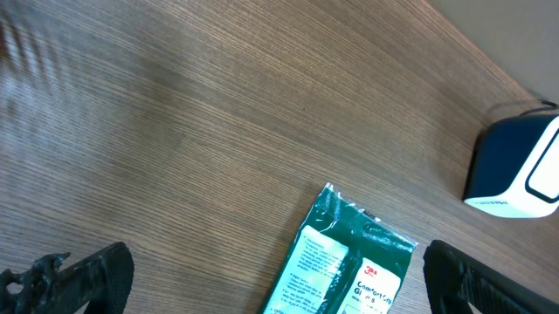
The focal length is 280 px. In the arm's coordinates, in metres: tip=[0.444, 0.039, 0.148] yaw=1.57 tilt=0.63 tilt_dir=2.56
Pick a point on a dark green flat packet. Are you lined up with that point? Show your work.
Dark green flat packet: pixel (349, 262)
Spot straight below the gripper: (210, 206)
Offset right in the image ~ 0.132 m
Offset up in the image ~ -0.058 m
Image right, in the arm's axes = (cos(yaw), sin(yaw)) = (cos(1.57), sin(1.57)) = (0.001, 1.000)
Image up, in the arm's axes = (-sin(yaw), cos(yaw)) = (-1.000, 0.001)
Move = offset right * image right + offset up * image up = 0.132 * (0.001, 1.000) + (-0.058) * (-1.000, 0.001) = (0.058, 0.132) m
New position = tip + move = (0.444, 0.039) + (0.058, 0.132) = (0.502, 0.171) m
Distance to move = sqrt(0.058**2 + 0.132**2) = 0.144 m
Lined up (within 0.02 m)? 0.144 >= 0.02, so no
